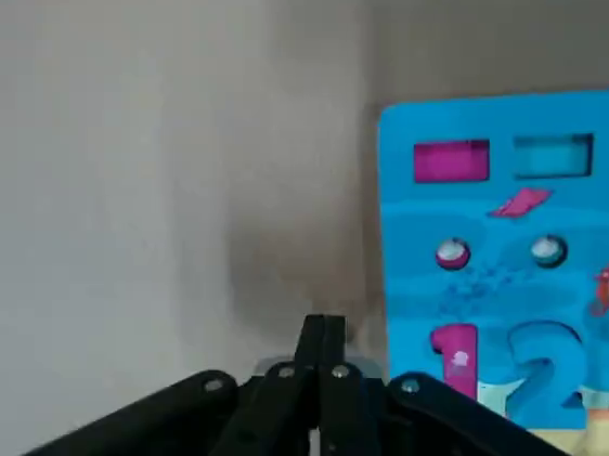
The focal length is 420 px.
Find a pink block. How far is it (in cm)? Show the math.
Location: (441, 160)
Edge pixels: (414, 163), (487, 159)
Size in the image = sqrt((487 - 414)^2 + (163 - 159)^2) = 73 px
True size ≈ 2.5 cm
Depth = focal length * true size / size in the image = 420 * 2.5 / 73 = 14.4 cm
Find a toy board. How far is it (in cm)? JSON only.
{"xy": [538, 211], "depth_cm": 14.2}
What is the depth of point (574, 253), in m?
0.14
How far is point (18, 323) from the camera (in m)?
0.18
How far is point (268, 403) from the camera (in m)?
0.09
